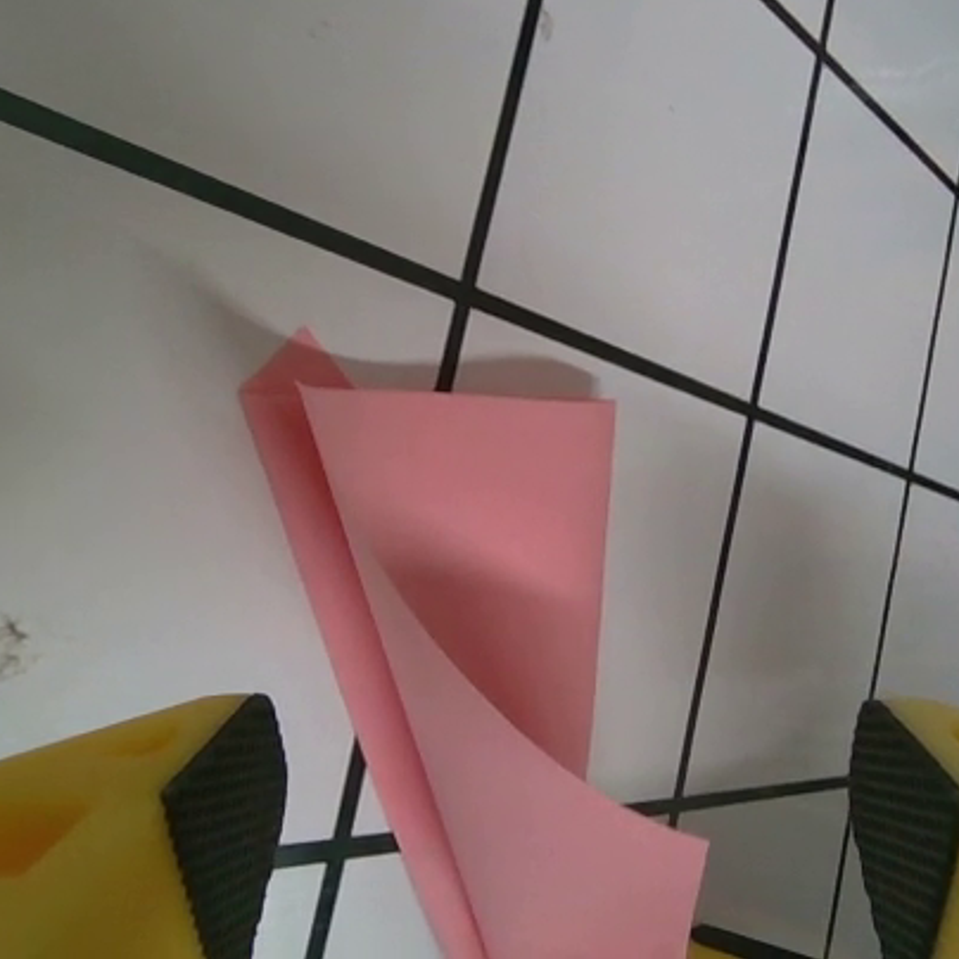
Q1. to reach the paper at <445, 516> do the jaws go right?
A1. No.

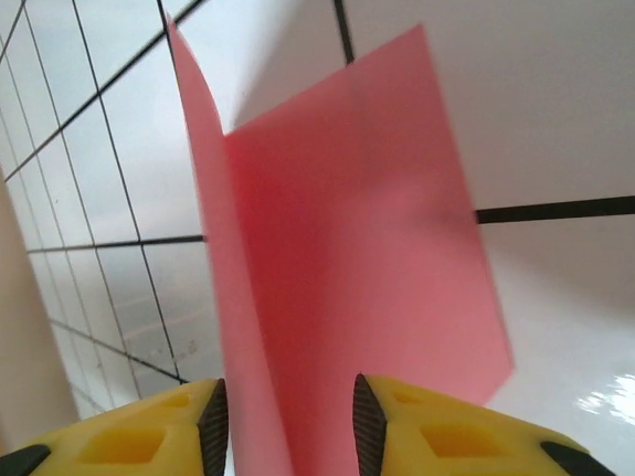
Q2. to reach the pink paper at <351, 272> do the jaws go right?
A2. Yes.

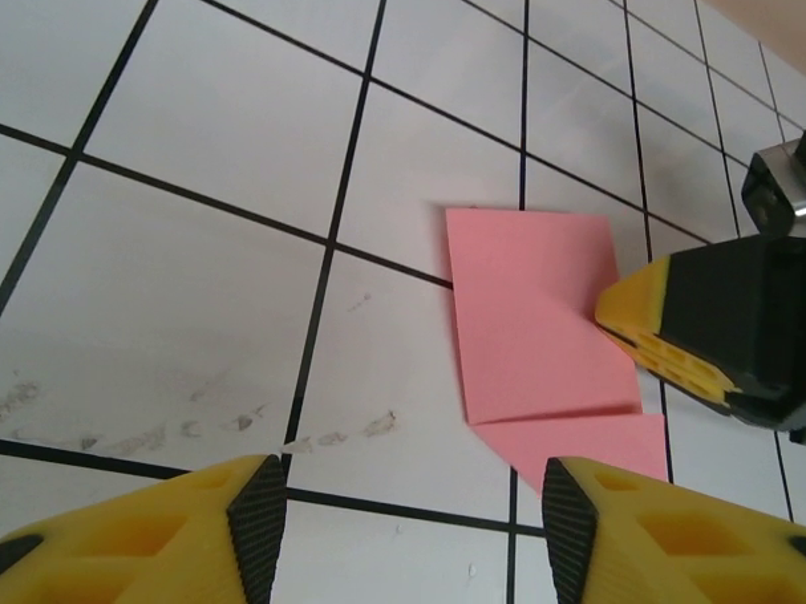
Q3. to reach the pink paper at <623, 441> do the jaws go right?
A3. Yes.

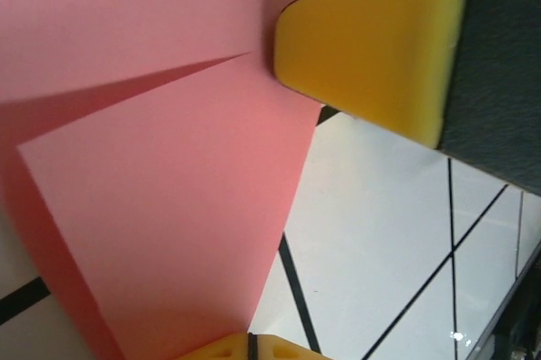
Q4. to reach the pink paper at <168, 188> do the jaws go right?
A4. No.

